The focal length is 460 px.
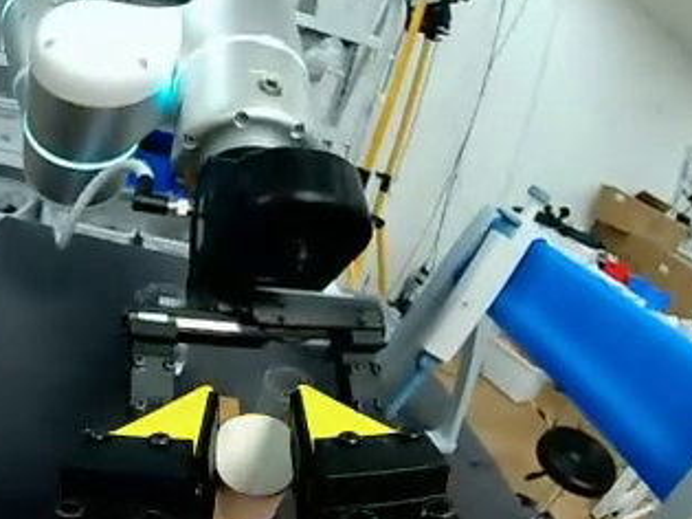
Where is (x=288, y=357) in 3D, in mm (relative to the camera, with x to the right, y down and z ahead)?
(-70, 124, 577)

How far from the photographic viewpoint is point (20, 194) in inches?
67.05

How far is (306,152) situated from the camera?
0.614 ft

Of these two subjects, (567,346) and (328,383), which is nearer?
(567,346)

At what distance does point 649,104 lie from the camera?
2988 millimetres

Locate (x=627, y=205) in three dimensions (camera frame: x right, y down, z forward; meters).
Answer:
(1.976, -0.320, 2.776)

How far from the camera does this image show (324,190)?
179 mm

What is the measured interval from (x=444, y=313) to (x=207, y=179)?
200 mm

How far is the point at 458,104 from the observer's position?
8.245 ft

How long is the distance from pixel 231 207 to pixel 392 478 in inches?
5.17

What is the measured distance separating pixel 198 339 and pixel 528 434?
218.2 cm

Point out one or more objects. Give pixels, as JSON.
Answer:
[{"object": "small white stopper", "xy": [253, 456]}]

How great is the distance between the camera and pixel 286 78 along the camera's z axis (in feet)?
0.888

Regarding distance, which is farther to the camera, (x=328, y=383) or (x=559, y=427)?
(x=559, y=427)

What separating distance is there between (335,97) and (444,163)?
0.781 metres

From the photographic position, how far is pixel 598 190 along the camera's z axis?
10.150 feet

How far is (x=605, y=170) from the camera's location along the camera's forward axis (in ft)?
10.013

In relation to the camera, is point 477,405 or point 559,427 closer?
point 559,427
